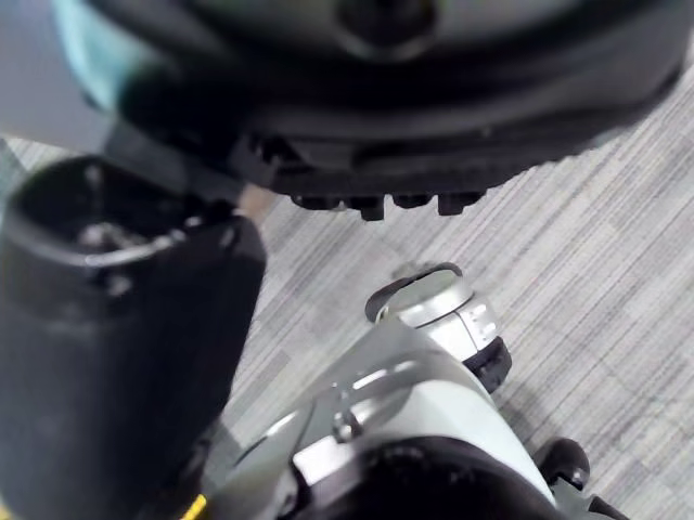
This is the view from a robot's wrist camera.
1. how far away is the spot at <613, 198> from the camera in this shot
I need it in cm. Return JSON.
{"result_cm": 55.9}
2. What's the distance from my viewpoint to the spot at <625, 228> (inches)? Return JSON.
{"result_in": 21.9}
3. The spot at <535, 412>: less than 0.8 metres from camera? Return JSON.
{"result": true}
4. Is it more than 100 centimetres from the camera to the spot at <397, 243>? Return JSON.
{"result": false}
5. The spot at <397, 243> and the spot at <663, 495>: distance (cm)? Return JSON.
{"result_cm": 63.4}
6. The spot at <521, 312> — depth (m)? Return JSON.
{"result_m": 0.585}
